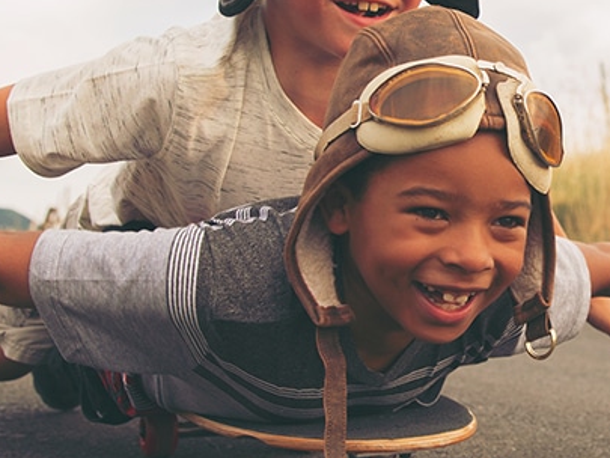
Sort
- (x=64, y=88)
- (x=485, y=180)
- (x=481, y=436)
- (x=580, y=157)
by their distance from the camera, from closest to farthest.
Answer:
(x=485, y=180)
(x=64, y=88)
(x=481, y=436)
(x=580, y=157)

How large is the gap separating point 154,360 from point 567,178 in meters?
8.92

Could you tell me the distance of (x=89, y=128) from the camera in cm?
241

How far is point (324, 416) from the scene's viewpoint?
2.07 m

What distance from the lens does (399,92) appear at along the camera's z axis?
175 centimetres

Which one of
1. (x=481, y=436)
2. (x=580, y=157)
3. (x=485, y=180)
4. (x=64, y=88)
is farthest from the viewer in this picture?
(x=580, y=157)

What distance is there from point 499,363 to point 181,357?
8.92ft

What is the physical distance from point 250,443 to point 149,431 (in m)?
0.41

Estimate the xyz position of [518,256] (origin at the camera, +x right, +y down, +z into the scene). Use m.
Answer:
(0.31, 0.04, 1.82)

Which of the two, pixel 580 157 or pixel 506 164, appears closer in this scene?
pixel 506 164

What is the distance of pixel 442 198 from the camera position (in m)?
1.76

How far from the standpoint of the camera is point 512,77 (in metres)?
1.82

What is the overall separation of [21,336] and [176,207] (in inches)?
25.1

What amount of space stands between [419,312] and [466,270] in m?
0.11

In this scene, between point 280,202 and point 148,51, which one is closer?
point 280,202

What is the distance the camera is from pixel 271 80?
2.41 metres

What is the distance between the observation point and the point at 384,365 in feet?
6.94

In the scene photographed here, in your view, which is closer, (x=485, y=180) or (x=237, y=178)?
(x=485, y=180)

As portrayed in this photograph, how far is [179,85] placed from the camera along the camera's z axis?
2.37 m

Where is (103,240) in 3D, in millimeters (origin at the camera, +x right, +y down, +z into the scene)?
(-318, 17, 2061)

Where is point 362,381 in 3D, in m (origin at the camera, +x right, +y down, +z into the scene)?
(0.10, 0.26, 2.11)

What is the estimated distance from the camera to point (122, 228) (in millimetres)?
2843

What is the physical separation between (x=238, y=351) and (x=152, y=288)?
17 cm
